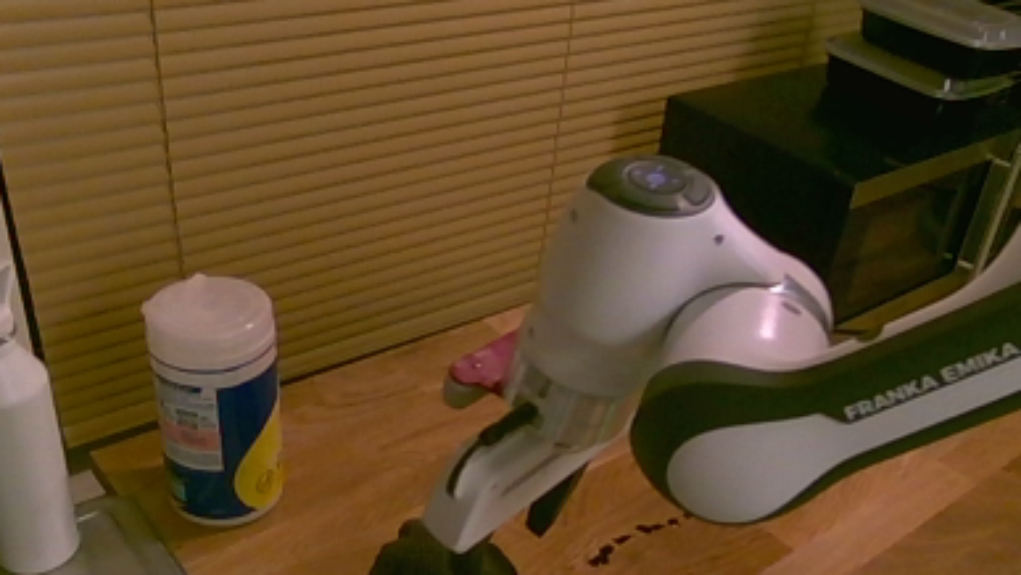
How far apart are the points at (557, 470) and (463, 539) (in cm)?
8.9
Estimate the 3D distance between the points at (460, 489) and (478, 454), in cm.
3.4
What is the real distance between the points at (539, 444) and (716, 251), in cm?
16.9
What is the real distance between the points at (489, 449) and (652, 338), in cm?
12.0
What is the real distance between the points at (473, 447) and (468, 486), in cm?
2.5
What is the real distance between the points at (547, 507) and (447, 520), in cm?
16.6
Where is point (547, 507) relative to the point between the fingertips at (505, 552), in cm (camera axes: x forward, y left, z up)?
0.9, -3.3, 3.4
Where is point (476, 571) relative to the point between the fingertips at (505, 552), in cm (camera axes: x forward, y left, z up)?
-5.4, 2.1, -0.4
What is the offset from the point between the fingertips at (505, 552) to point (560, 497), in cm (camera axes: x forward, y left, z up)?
-0.6, -4.3, 4.4
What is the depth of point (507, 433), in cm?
64.6
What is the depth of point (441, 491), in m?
0.671
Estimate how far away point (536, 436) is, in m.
0.669
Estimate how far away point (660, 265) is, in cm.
57.8
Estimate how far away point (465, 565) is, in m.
0.770
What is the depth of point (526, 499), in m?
0.709
